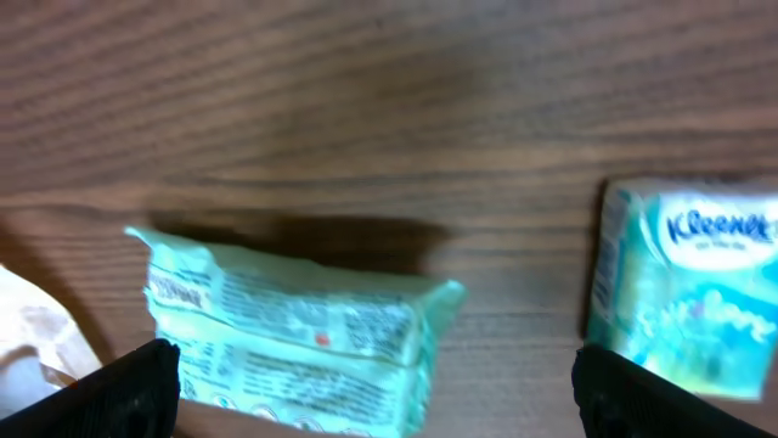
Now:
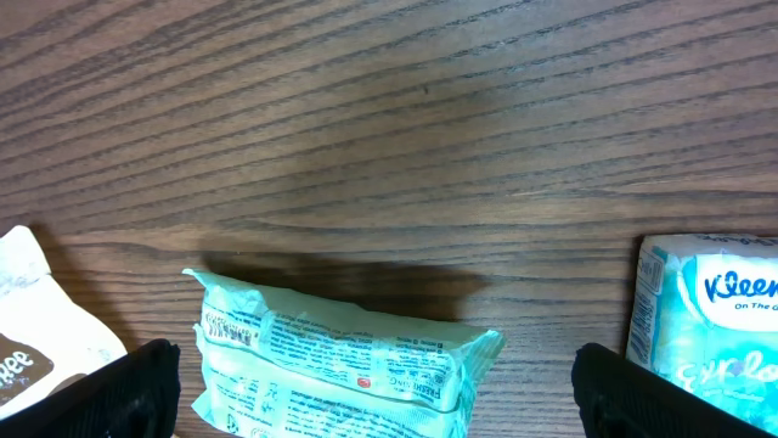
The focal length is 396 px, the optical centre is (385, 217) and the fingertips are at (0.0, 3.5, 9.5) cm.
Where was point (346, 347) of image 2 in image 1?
[302, 303]
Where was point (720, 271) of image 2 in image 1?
[682, 211]
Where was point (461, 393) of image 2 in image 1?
[423, 347]
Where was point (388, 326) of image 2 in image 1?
[345, 281]
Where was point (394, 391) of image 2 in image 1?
[354, 347]
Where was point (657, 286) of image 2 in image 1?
[620, 230]
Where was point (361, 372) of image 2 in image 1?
[319, 330]
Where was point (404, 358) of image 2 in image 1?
[362, 313]
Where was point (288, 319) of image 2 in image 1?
[239, 277]
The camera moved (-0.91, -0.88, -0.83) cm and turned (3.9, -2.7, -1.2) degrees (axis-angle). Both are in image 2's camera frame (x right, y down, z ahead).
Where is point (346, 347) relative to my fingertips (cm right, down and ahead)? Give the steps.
In image 1: (302, 303)
Lens distortion: small
Corrected for the turn = (302, 303) rotated by (-3.9, 2.7, 1.2) degrees = (318, 329)
Parallax in x = 318 - 346 = -28 px
Pixels from centre = 318 - 385 = -67 px
Depth = (focal length * move right - pixels from centre * move ahead) / parallax = (396 * (-0.91) - (-67) * (-0.83)) / (-28) = (-360.36 - 55.61) / (-28) = -415.97 / (-28) = 14.9 cm
Right of the camera = (x - centre x) * depth / focal length = (346 - 385) * 14.9 / 396 = -1.5 cm
Down from the camera = (y - centre y) * depth / focal length = (347 - 217) * 14.9 / 396 = 4.9 cm
From the fingertips = (right, down, depth) - fingertips = (-1.5, 4.9, 14.9) - (0.0, 3.5, 9.5) = (-1.5, 1.4, 5.4) cm
Between the fingers? no
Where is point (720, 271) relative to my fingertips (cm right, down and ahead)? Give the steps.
In image 1: (682, 211)
Lens distortion: small
Corrected for the turn = (682, 211) rotated by (-3.9, 2.7, 1.2) degrees = (713, 245)
Parallax in y = 245 - 271 = -26 px
Pixels from centre = 245 - 217 = 28 px
Depth = (focal length * move down - pixels from centre * move ahead) / parallax = (396 * (-0.88) - 28 * (-0.83)) / (-26) = (-348.48 - (-23.24)) / (-26) = -325.24 / (-26) = 12.5 cm
Right of the camera: about 10.7 cm
Down from the camera: about 1.8 cm
From the fingertips = (right, down, depth) - fingertips = (10.7, 1.8, 12.5) - (0.0, 3.5, 9.5) = (10.7, -1.7, 3.0) cm
Between the fingers? no
